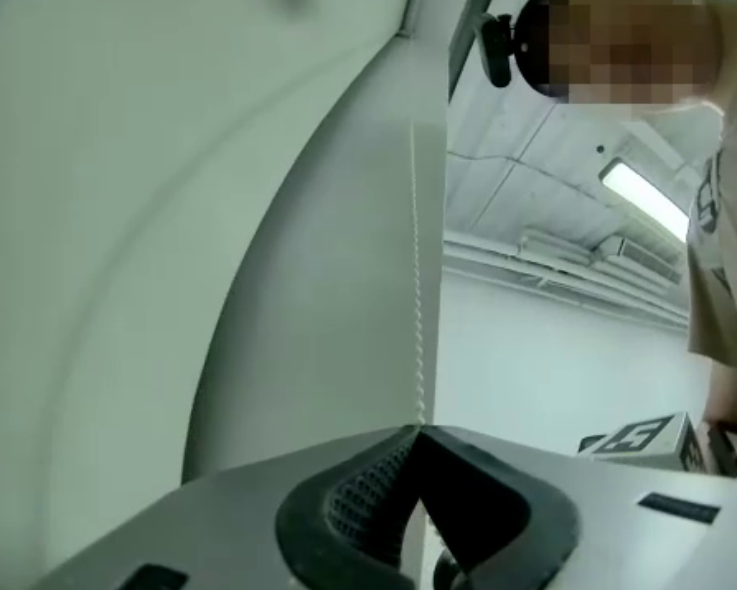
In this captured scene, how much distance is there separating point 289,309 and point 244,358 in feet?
0.219

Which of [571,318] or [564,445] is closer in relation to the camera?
[564,445]

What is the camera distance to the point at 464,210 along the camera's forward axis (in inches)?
78.71

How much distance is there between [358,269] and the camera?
0.288 meters

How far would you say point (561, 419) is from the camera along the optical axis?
168.7cm

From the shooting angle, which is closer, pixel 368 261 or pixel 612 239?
pixel 368 261

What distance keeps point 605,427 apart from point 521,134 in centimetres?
284.9

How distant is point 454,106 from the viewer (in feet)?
3.620

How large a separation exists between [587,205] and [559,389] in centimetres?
169.8

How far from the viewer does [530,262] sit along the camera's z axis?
1900 millimetres

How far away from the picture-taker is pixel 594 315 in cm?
214.9

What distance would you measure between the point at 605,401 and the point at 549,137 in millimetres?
2595

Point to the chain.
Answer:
[417,280]

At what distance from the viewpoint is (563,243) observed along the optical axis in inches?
74.49

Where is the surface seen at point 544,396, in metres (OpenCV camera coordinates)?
(1.544, 0.912, 1.769)

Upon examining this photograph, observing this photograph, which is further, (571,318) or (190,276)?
(571,318)

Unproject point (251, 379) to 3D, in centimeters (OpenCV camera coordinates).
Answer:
(-11.5, 8.0, 23.1)

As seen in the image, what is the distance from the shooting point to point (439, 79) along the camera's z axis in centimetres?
56.6
